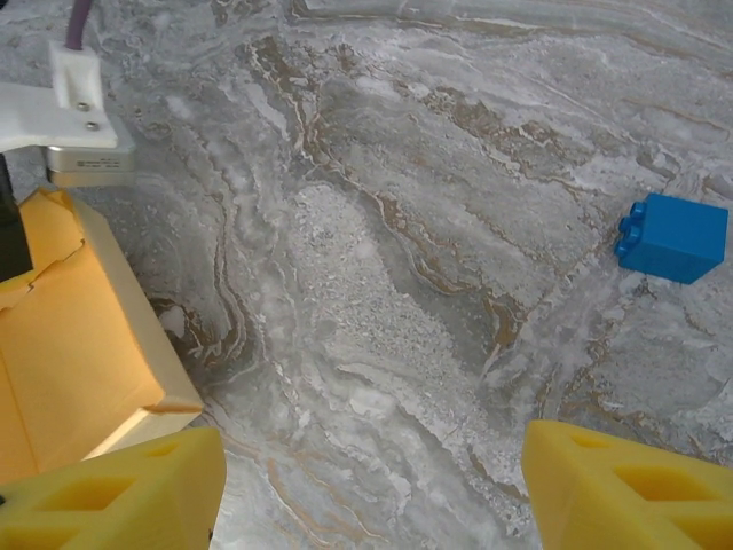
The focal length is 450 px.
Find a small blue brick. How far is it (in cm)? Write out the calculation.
Position in the image: (674, 236)
Opposite edges: (664, 277), (681, 199)
Span in the image = √((681 - 664)² + (277 - 199)²) = 80 px
Actual span ≈ 4.3 cm
Depth = focal length × actual span / span in the image = 450 × 4.3 / 80 = 24.2 cm
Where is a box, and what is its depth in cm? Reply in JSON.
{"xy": [69, 344], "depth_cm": 24.6}
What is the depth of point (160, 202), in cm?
31.4
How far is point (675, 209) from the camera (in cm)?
23.3
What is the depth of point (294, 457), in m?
0.236
